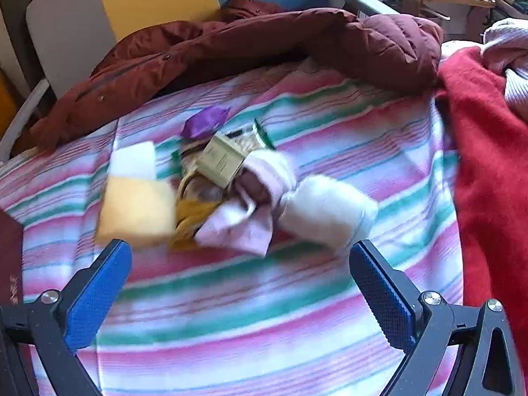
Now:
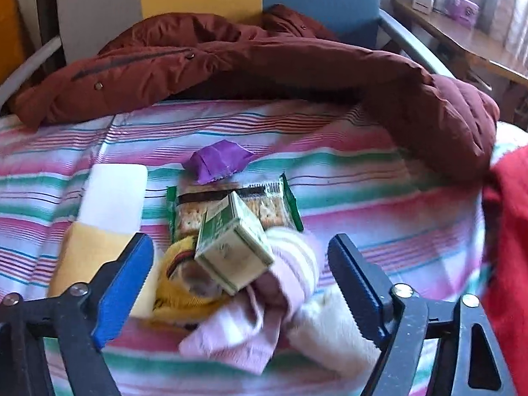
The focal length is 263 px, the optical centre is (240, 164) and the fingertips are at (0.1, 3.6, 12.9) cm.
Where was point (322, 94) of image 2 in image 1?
[276, 57]
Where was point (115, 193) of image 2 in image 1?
[132, 171]
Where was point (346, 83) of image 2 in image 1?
[291, 42]
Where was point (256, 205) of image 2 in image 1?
[237, 142]
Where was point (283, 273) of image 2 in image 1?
[261, 171]
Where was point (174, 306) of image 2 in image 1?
[189, 215]
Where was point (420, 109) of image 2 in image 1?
[352, 43]
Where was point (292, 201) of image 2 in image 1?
[265, 134]
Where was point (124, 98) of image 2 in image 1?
[123, 102]
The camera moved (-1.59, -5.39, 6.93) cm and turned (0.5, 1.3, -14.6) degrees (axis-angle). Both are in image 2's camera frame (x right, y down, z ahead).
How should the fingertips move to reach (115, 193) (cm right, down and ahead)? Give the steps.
In image 1: (132, 171)
Lens distortion: too large to triangulate
Depth ≈ 21.1 cm
Right of the camera ≈ -11.0 cm
Down from the camera ≈ 2.5 cm
Offset = (right, down, depth) − fingertips = (-11.0, 2.5, 21.1) − (0.1, 3.6, 12.9) = (-11.1, -1.1, 8.2) cm
Between the fingers? no
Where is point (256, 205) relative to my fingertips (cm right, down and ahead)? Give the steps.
In image 1: (237, 142)
Lens distortion: small
Without the rotation = (237, 142) rotated by (-0.5, -1.3, 14.6) degrees = (236, 143)
Disparity in y = 143 − 205 = -62 px
Pixels from centre = 143 − 164 = -21 px
Depth = (focal length × move down − pixels from centre × move ahead) / disparity = (263 × (-5.39) − (-21) × 6.93) / (-62) = (-1417.57 − (-145.53)) / (-62) = -1272.04 / (-62) = 20.5 cm
Right of the camera = (x − centre x) × depth / focal length = (256 − 240) × 20.5 / 263 = 1.2 cm
Down from the camera = (y − centre y) × depth / focal length = (205 − 164) × 20.5 / 263 = 3.2 cm
Offset = (right, down, depth) − fingertips = (1.2, 3.2, 20.5) − (0.1, 3.6, 12.9) = (1.1, -0.4, 7.6) cm
Between the fingers? no
